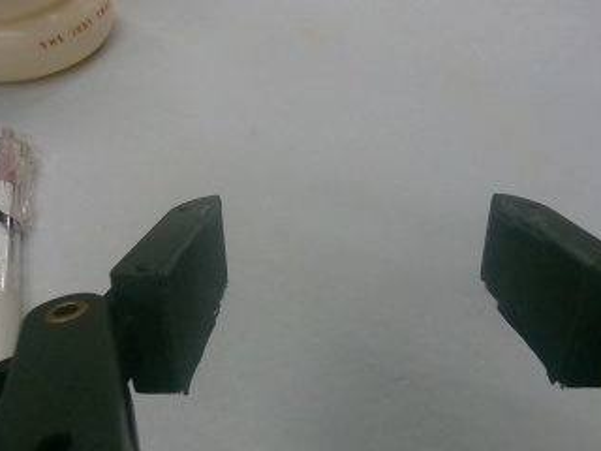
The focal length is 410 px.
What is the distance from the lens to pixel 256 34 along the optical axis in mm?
263

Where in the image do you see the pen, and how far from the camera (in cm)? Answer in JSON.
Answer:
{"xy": [2, 237], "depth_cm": 17.1}

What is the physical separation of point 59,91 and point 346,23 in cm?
17.9

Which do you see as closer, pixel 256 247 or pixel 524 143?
pixel 256 247

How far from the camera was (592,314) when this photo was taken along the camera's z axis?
0.067 metres

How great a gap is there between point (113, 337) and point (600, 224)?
19.8 cm

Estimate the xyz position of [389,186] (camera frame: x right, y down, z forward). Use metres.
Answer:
(0.042, -0.018, 0.189)

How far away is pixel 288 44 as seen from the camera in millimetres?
257

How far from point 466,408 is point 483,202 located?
93 mm

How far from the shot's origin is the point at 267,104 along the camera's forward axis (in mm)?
224

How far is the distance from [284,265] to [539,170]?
0.135 meters

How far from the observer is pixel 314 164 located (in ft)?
0.649

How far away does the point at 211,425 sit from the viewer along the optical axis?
133 millimetres

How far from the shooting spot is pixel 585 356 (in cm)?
7.0

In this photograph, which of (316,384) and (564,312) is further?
(316,384)

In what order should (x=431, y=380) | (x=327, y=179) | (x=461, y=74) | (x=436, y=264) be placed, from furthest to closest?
(x=461, y=74), (x=327, y=179), (x=436, y=264), (x=431, y=380)

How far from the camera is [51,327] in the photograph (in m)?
0.066

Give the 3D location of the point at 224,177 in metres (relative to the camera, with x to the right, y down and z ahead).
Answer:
(-0.035, -0.022, 0.194)

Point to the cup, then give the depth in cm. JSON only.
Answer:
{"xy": [17, 31], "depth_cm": 21.2}
